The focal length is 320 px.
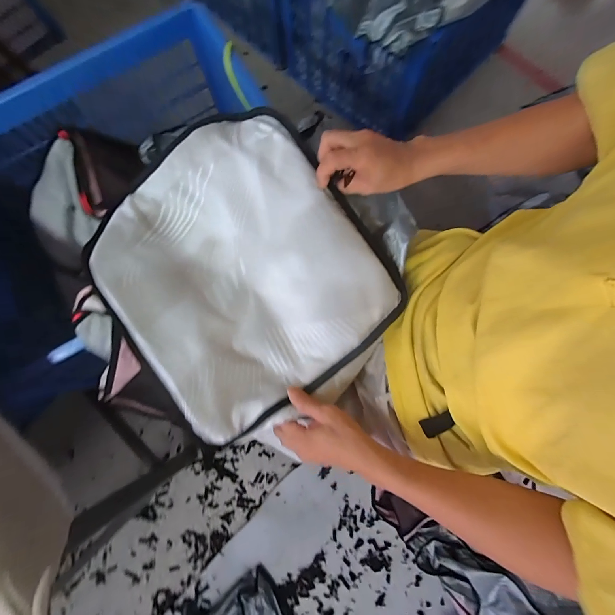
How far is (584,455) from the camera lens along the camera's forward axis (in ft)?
0.85

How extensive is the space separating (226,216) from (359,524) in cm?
105.7

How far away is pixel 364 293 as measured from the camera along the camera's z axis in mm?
439

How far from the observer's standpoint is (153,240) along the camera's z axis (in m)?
0.46

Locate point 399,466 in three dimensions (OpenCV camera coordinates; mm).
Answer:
(111, 191, 380)

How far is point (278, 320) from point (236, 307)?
0.07m

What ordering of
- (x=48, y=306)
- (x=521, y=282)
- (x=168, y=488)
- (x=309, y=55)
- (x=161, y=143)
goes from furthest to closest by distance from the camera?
(x=309, y=55), (x=168, y=488), (x=161, y=143), (x=48, y=306), (x=521, y=282)

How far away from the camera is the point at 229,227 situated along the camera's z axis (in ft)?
1.51

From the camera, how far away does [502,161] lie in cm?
41.3

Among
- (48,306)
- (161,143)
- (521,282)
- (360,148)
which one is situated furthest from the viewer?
(161,143)

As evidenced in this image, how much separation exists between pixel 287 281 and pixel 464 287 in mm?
231

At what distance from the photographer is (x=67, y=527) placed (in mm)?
489

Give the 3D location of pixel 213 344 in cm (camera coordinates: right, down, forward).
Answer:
(-13.0, 5.1, 43.4)

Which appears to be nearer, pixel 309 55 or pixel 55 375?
pixel 55 375

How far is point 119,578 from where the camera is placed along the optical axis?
1.00 meters

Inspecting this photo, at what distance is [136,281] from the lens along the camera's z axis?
0.41m

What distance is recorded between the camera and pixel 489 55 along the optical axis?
1.30m

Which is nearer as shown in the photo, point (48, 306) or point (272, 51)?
point (48, 306)

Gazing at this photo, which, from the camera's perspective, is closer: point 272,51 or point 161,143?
point 161,143

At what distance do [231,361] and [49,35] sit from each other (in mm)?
1765

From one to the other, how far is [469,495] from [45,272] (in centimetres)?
108.3

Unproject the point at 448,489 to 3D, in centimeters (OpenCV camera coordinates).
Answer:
(16.1, 20.8, 36.2)

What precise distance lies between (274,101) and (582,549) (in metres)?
1.51
